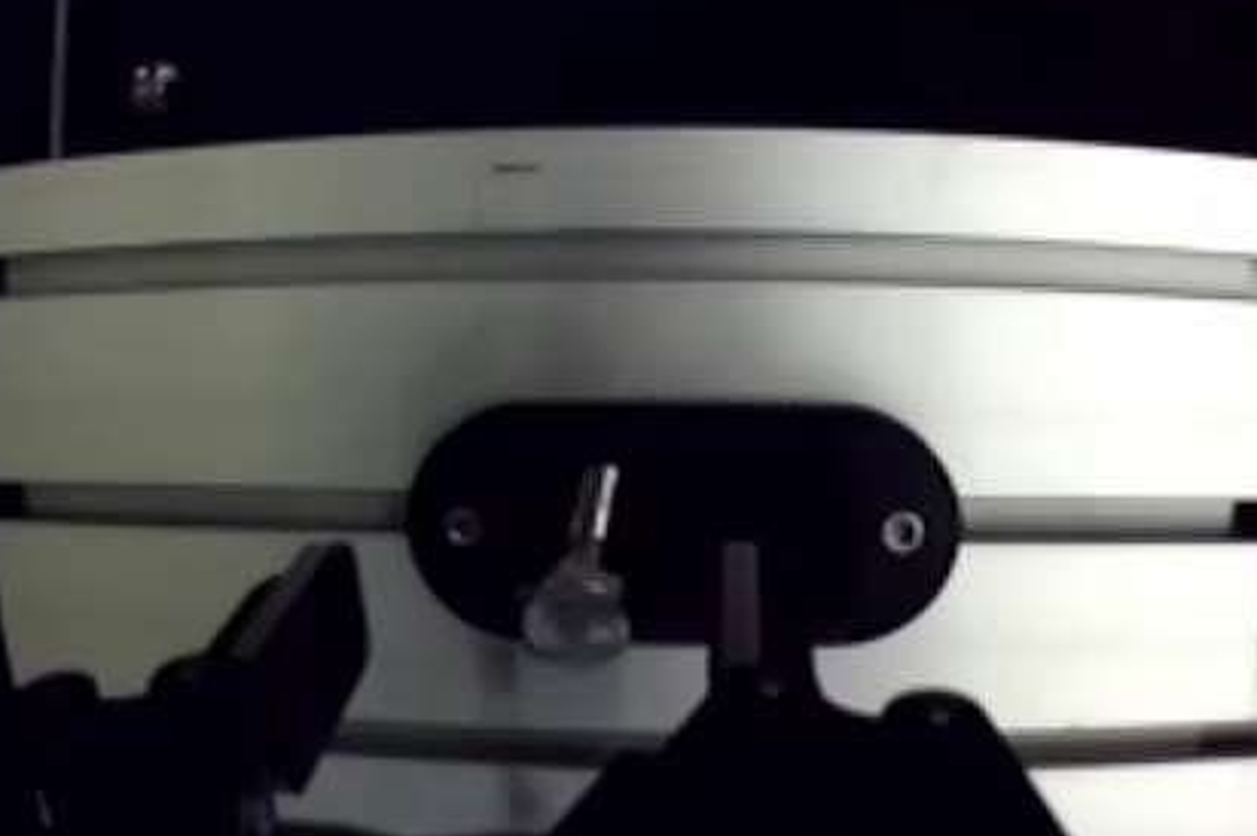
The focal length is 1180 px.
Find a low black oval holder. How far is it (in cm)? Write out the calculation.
Pixel: (813, 483)
Edges: (407, 523), (959, 523)
Apparent span = 959 - 407 = 552 px
True span ≈ 10.3 cm
Depth = focal length × true span / apparent span = 1180 × 10.3 / 552 = 22.0 cm
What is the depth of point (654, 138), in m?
0.21
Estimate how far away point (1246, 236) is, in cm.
21.4
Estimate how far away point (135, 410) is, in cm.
22.1
